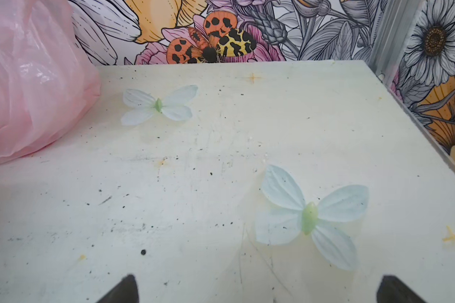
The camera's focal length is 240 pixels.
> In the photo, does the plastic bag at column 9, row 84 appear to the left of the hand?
Yes.
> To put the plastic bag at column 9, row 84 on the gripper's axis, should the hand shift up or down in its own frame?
Up.
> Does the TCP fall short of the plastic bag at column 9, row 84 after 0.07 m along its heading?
Yes.
